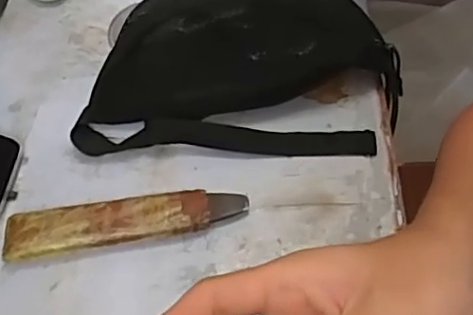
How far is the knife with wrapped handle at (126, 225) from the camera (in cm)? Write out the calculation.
Endpoints: (3, 239), (248, 198)
Real span: about 19.9 cm
Span in the image = sqrt((248 - 3)^2 + (239 - 198)^2) = 248 px
Focal length: about 590 px
Depth = focal length * real span / span in the image = 590 * 19.9 / 248 = 47.3 cm
